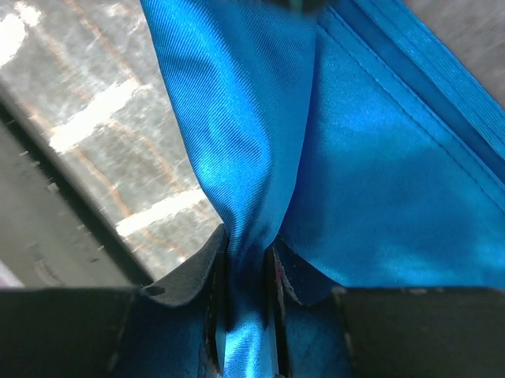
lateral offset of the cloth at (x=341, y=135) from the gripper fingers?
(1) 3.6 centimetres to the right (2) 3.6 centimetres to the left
1
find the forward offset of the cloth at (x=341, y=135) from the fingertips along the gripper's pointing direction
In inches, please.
0.4 inches
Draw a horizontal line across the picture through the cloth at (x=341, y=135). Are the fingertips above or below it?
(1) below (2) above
1
